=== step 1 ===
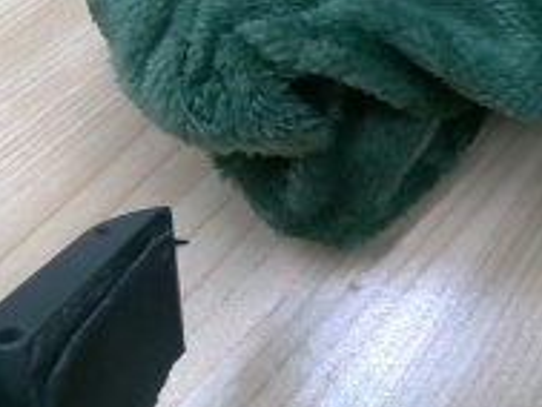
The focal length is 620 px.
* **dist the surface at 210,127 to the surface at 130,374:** 0.042 m
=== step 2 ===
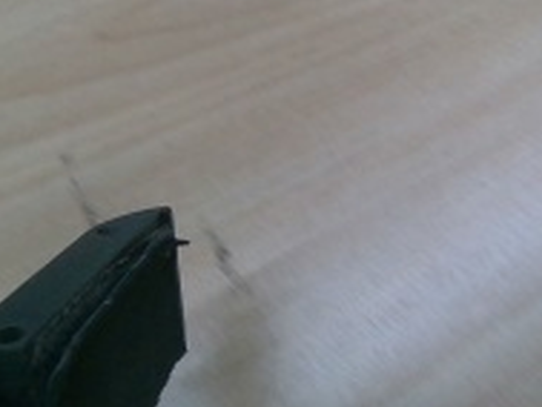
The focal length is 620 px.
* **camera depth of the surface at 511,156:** 0.123 m
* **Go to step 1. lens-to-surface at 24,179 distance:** 0.159 m
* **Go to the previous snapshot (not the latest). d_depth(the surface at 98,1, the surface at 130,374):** 0.029 m
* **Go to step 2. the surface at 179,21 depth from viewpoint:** 0.150 m
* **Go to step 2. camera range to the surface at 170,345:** 0.091 m
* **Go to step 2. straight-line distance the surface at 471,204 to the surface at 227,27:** 0.070 m
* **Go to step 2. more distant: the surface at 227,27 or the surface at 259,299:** the surface at 227,27
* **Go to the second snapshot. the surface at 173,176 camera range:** 0.135 m
